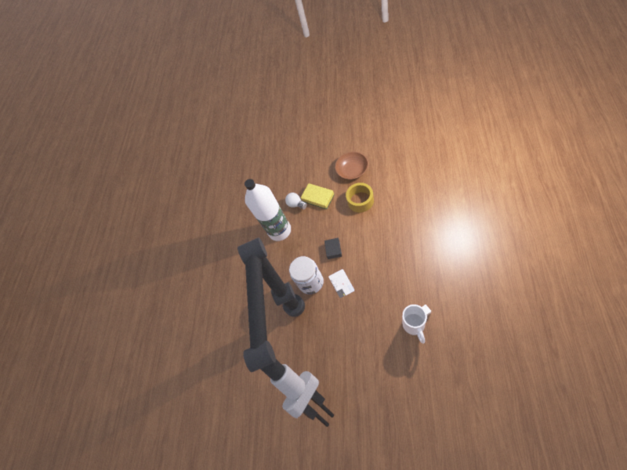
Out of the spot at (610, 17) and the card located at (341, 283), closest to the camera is the card located at (341, 283).
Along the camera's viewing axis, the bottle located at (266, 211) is 3.9 ft out.
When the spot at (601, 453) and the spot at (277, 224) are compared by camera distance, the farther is the spot at (277, 224).
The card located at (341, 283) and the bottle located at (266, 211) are 1.1 ft apart.
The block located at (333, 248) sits 4.2 ft from the camera.
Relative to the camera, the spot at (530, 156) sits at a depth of 4.3 ft.
